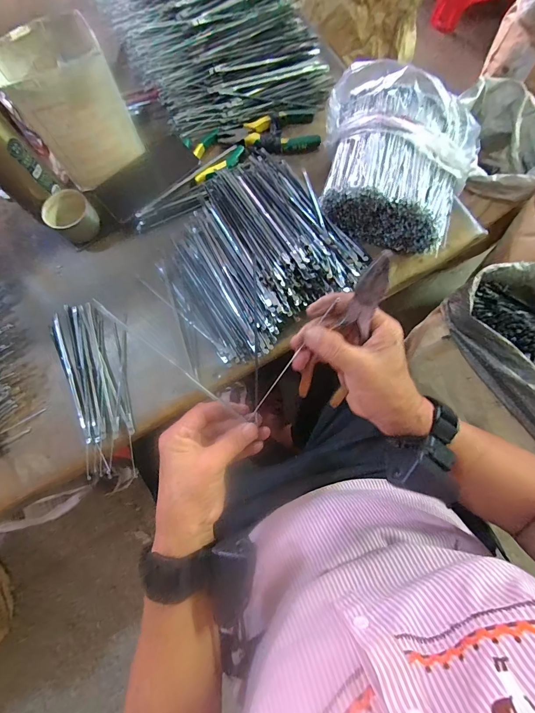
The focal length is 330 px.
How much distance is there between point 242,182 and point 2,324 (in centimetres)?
38.9

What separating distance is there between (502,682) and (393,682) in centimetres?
5.7

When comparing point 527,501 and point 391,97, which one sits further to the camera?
point 391,97

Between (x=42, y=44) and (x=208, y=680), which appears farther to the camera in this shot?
(x=42, y=44)

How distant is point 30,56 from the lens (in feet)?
1.33

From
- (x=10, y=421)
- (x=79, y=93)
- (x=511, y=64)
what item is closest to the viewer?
(x=79, y=93)

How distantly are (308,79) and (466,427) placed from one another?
0.57 metres

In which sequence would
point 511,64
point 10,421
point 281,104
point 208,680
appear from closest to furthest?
point 208,680, point 10,421, point 281,104, point 511,64

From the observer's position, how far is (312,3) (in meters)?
0.81

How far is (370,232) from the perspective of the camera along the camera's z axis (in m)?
0.46

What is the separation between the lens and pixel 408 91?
0.41 metres

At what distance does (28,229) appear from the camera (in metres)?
0.50

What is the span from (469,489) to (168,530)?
0.915ft

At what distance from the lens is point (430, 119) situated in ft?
1.38

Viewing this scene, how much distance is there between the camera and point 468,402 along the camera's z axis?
58.1cm

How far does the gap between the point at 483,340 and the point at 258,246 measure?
396 millimetres

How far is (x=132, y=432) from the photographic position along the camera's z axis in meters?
0.42

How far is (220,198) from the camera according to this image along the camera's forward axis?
1.469 feet

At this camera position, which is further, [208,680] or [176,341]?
[176,341]

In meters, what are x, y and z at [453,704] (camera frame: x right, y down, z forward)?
(0.098, 0.184, 0.172)

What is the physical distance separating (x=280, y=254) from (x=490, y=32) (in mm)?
1688

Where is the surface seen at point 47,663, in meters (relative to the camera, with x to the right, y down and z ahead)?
(-0.617, 0.862, 0.915)

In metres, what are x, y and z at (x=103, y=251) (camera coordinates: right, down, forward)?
(-0.245, -0.156, 0.487)
